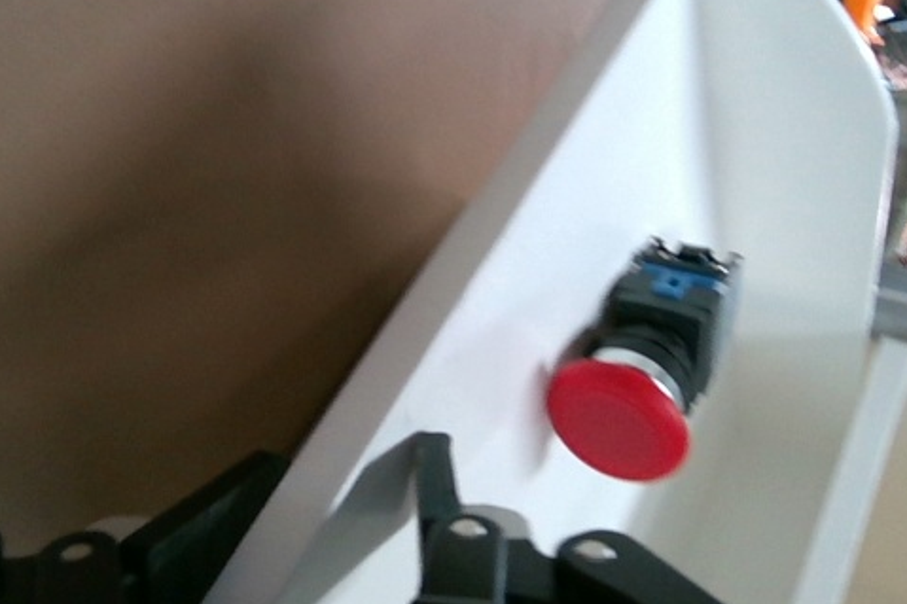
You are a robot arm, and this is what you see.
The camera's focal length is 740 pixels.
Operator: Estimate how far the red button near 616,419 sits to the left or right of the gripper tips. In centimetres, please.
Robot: Right 7.0cm.
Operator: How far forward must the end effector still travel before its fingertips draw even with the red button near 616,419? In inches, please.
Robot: ~1.2in.
